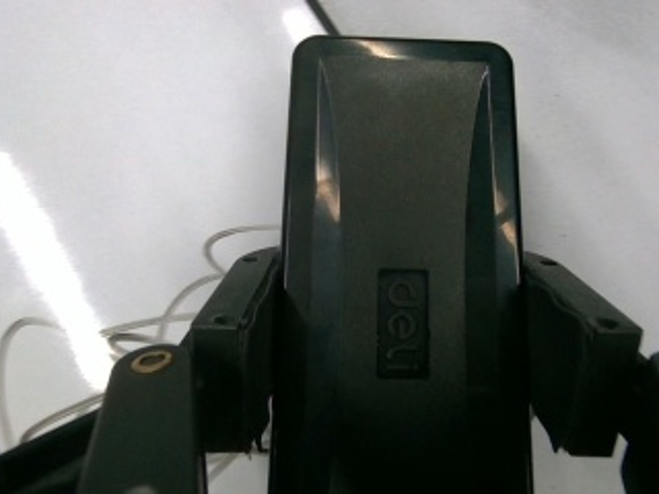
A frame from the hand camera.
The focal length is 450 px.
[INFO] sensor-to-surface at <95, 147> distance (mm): 121
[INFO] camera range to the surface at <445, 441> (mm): 72
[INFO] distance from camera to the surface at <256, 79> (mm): 127
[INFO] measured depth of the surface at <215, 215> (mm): 119
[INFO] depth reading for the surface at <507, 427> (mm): 73
